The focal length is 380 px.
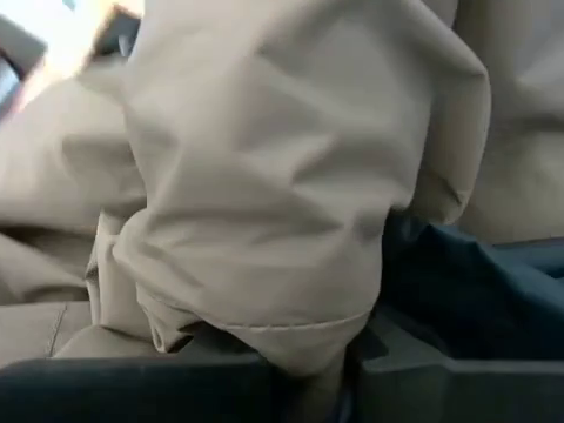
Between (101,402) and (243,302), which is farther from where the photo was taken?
(243,302)

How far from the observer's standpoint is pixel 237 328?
6.6cm

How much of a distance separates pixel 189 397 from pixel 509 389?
1.18 inches

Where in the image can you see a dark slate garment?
(510,288)

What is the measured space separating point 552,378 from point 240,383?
2.9cm

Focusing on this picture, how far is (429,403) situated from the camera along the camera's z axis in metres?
0.041

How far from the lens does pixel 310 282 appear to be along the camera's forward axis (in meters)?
0.068

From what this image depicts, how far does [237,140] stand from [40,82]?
59.1cm

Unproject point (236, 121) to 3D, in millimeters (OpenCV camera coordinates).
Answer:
(-8, -16, 69)

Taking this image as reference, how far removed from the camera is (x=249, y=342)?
62 millimetres

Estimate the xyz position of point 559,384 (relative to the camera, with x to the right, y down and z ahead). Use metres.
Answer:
(0.026, 0.016, 0.037)

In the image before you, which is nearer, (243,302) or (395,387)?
(395,387)

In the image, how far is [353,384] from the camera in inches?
2.45

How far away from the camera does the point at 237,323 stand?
6.7cm

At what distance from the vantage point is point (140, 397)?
0.034 meters

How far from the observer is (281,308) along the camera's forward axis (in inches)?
2.68
